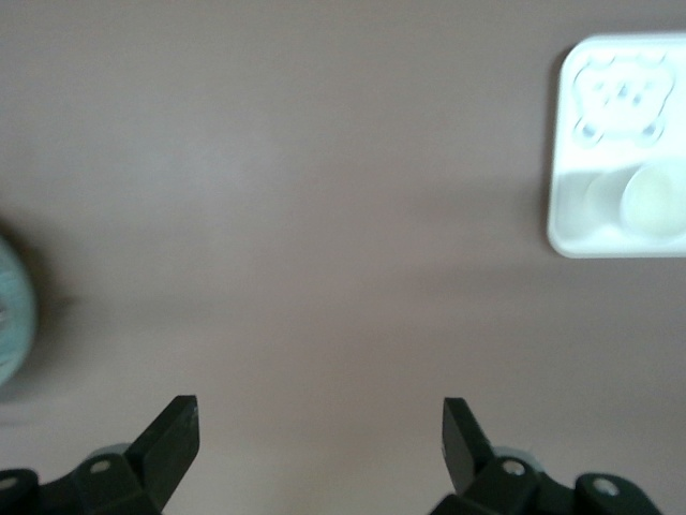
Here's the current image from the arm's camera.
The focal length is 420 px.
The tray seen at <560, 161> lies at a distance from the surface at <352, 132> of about 0.225 m.
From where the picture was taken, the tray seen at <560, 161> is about 0.443 m away.
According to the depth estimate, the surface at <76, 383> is 0.518 m from the camera.
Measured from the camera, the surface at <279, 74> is 0.438 m away.
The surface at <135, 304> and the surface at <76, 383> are 0.137 m apart.
